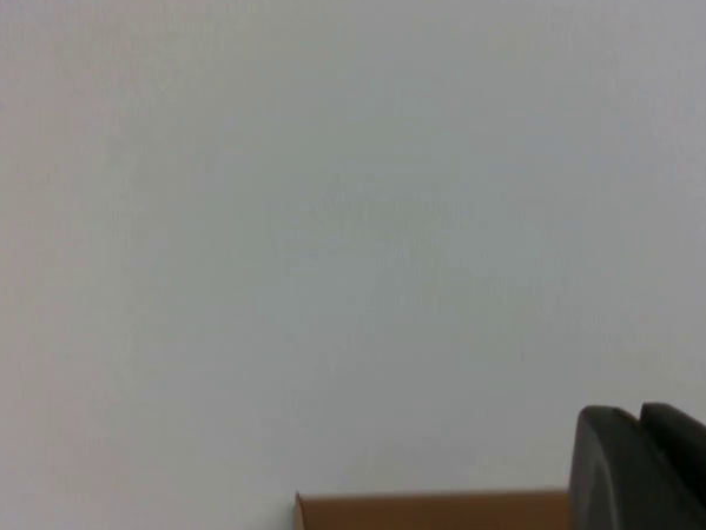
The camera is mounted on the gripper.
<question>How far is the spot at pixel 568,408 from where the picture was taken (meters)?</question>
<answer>~0.618 meters</answer>
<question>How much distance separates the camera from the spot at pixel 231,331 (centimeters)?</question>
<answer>~58.1 centimeters</answer>
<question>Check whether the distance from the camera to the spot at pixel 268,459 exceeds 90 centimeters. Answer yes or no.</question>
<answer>No</answer>
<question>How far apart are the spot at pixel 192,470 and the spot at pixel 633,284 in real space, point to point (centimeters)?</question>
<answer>~40.4 centimeters</answer>
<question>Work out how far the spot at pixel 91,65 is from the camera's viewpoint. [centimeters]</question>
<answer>~54.1 centimeters</answer>
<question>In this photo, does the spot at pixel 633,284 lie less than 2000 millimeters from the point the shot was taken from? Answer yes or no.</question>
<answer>Yes</answer>
